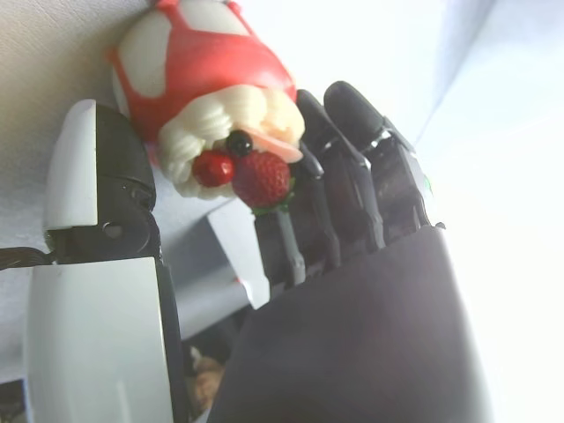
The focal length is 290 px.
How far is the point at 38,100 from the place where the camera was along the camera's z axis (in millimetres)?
100

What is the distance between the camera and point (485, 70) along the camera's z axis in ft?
0.802

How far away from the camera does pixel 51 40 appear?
0.286ft

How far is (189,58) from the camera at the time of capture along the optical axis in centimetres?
8.7

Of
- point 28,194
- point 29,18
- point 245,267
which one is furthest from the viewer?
point 245,267

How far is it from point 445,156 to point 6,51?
0.364 metres

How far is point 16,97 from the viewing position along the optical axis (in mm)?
95

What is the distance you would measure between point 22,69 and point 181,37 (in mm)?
53

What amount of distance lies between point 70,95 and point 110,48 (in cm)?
2.4

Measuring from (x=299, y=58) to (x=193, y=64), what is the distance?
0.083 m

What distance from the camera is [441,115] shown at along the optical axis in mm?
310

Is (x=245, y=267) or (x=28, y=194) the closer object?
(x=28, y=194)

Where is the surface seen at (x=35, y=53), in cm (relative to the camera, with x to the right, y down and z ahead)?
(-8.3, -5.4, 8.8)

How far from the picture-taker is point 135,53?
9.0cm

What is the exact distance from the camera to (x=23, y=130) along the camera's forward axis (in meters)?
0.105

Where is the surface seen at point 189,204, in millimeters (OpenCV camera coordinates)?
(-82, -15, 212)

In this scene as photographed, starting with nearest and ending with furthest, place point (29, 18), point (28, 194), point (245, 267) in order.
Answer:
point (29, 18), point (28, 194), point (245, 267)

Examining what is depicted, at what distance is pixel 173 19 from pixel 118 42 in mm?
24

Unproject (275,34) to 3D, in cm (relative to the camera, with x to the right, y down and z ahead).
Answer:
(-1.2, -8.7, 13.3)

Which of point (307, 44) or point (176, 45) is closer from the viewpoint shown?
point (176, 45)

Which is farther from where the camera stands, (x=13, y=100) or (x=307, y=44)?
(x=307, y=44)

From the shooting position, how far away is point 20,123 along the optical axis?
103mm

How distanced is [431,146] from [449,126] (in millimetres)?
40
